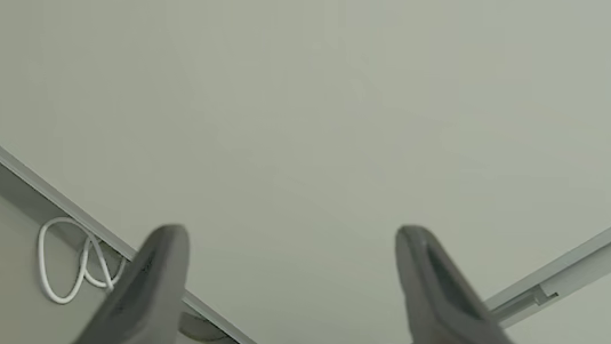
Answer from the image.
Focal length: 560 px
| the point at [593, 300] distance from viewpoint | 87.9 cm |
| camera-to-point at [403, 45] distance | 68.3 cm |
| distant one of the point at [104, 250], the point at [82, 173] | the point at [104, 250] |
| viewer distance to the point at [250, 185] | 77.5 cm |
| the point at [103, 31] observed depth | 67.2 cm |
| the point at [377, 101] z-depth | 71.8 cm |
